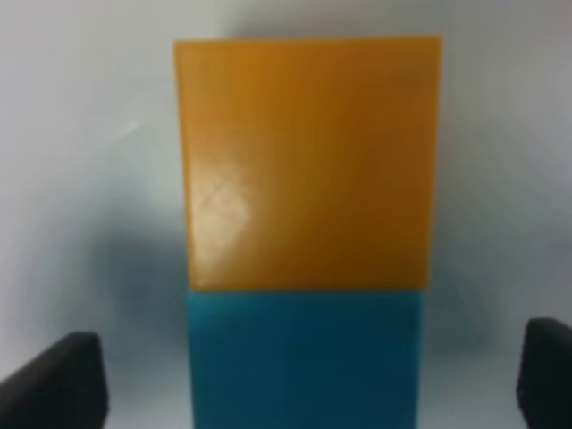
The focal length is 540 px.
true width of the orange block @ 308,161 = 1.7 in
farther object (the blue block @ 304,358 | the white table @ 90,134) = the white table
